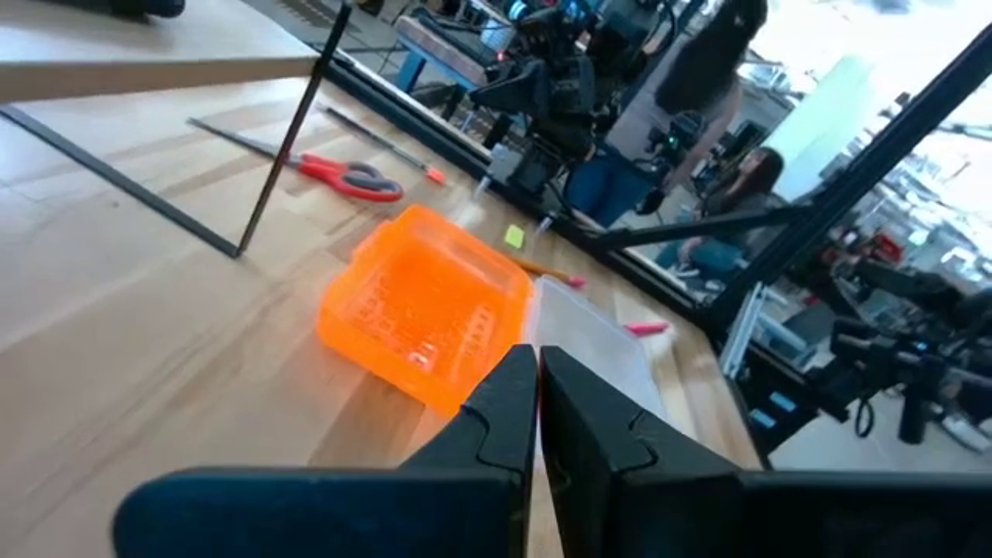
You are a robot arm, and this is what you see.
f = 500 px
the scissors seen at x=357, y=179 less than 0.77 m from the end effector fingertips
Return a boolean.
True
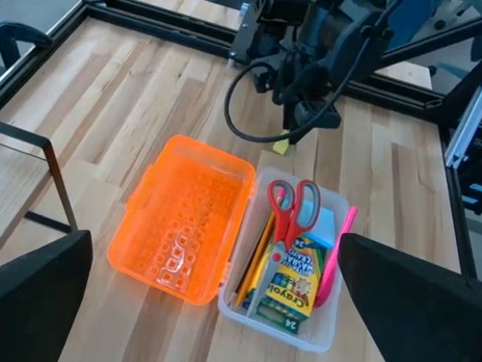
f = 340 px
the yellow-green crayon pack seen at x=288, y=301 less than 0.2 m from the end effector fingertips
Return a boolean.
False
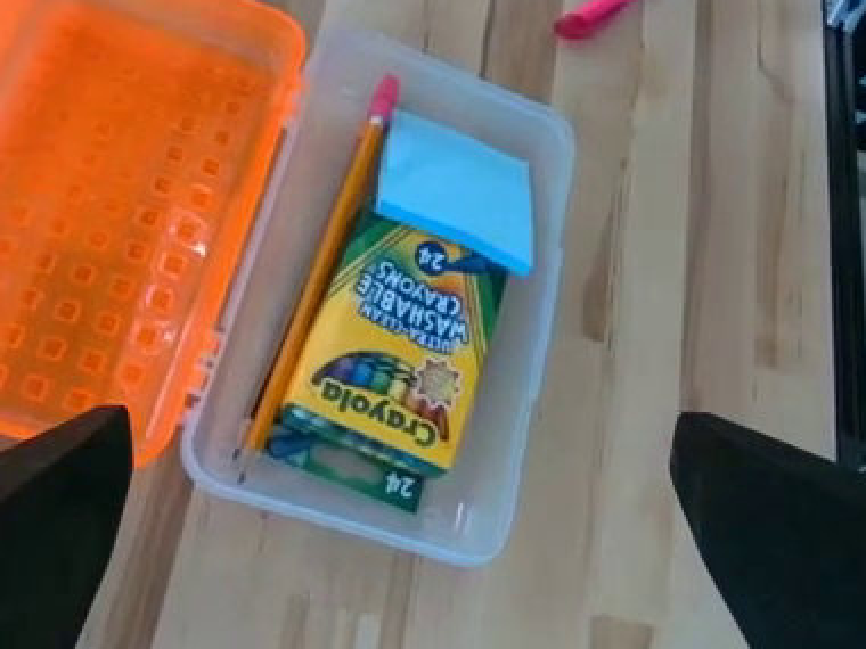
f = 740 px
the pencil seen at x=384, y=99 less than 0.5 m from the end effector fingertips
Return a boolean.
True
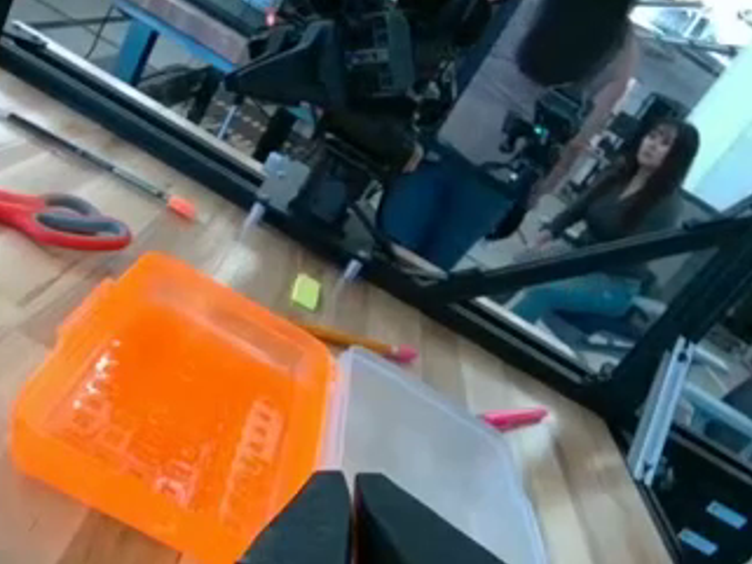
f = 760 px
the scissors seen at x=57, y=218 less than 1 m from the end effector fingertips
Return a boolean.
True
